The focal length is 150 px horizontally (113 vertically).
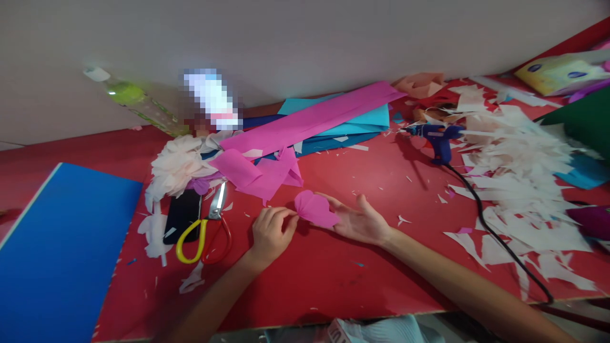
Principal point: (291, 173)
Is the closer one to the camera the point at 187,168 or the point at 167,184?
the point at 167,184

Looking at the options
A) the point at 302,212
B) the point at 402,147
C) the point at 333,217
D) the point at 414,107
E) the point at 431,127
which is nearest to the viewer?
the point at 333,217

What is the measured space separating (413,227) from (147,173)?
2.195 ft

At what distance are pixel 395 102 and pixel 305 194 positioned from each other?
1.472 feet

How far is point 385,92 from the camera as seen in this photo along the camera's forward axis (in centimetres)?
38.8

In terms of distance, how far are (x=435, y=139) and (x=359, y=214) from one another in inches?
10.74

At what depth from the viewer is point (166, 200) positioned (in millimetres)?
364

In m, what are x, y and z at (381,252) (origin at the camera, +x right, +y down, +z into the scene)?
(0.162, 0.188, 0.268)

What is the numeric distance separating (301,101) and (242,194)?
38.7 cm

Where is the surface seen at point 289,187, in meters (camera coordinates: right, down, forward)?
(-0.003, 0.042, 0.344)

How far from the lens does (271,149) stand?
1.267 ft

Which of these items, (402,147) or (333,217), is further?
(402,147)

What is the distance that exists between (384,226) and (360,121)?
0.32 metres

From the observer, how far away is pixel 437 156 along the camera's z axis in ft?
1.06

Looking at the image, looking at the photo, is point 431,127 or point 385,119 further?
point 385,119

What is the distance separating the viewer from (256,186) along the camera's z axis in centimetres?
35.4

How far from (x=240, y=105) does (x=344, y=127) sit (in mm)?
290

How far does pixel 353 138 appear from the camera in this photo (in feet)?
1.28

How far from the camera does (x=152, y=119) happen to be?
0.37 meters

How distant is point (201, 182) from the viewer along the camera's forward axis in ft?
1.18

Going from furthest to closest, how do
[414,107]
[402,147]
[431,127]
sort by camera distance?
[414,107] > [402,147] > [431,127]

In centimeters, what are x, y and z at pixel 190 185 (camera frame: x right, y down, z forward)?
(-24.4, 3.8, 36.3)

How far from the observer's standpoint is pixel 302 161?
37.2 cm
